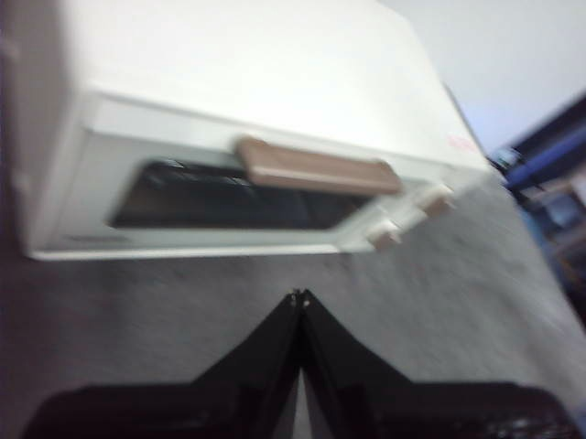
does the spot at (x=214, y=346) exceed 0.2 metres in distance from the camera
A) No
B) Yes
B
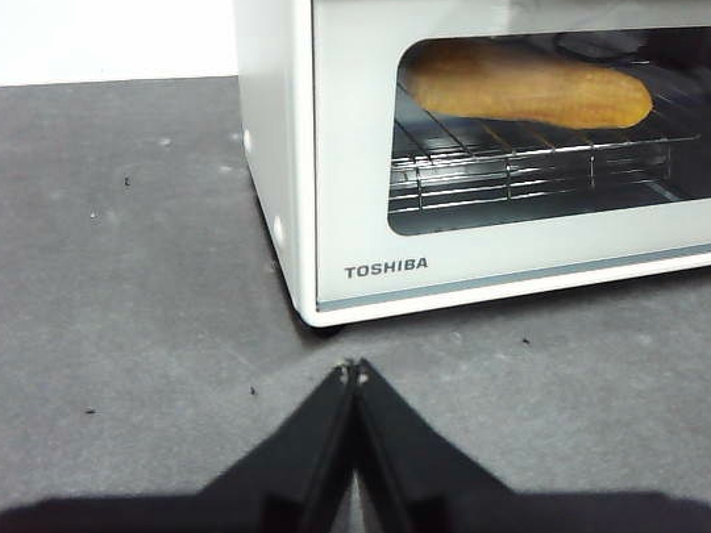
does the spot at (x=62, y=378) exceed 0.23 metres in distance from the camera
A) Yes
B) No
A
